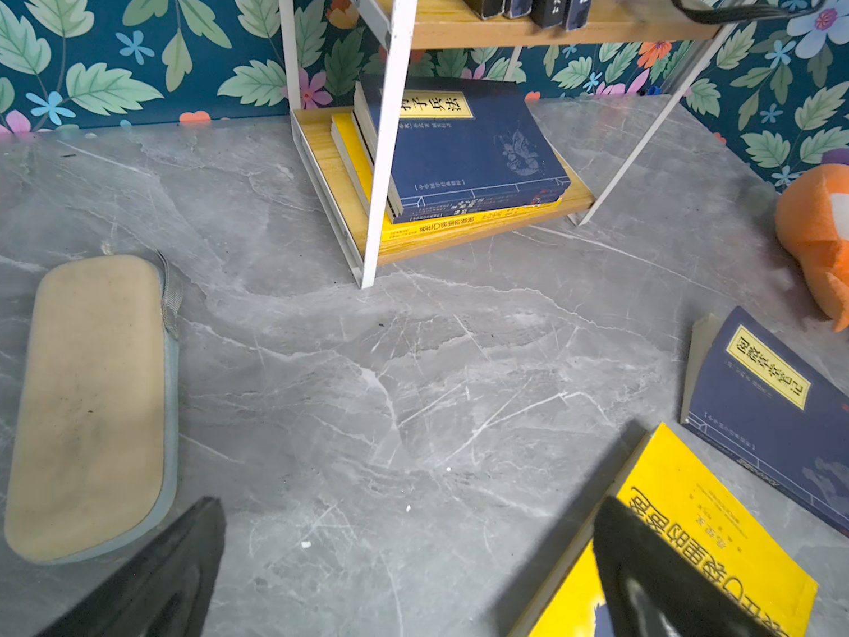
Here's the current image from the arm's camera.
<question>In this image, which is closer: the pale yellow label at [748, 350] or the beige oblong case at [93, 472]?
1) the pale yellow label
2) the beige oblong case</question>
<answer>2) the beige oblong case</answer>
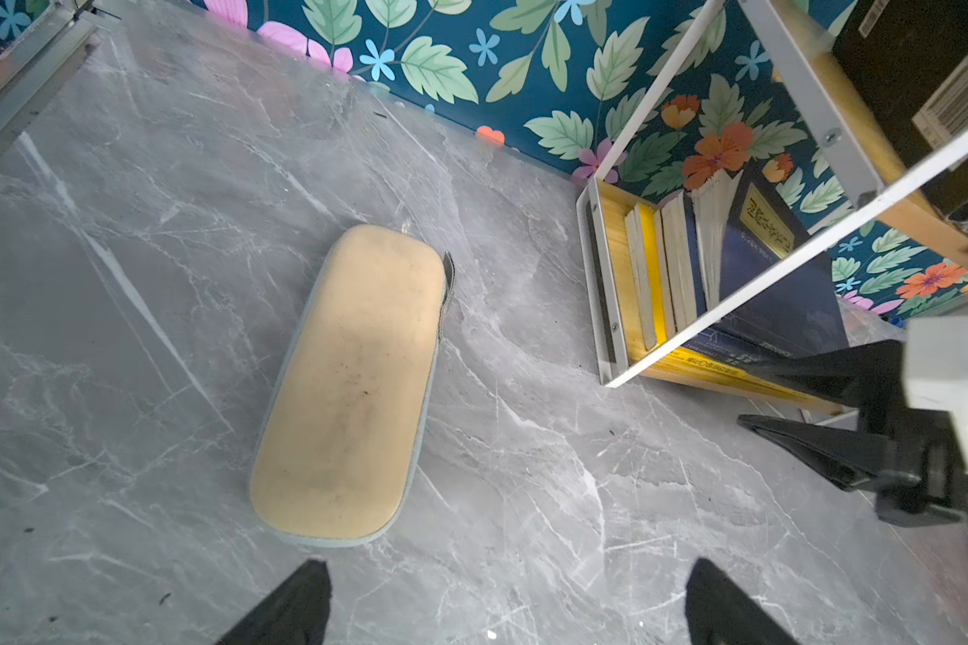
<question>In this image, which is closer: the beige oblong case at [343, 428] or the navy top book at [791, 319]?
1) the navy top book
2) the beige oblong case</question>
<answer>2) the beige oblong case</answer>
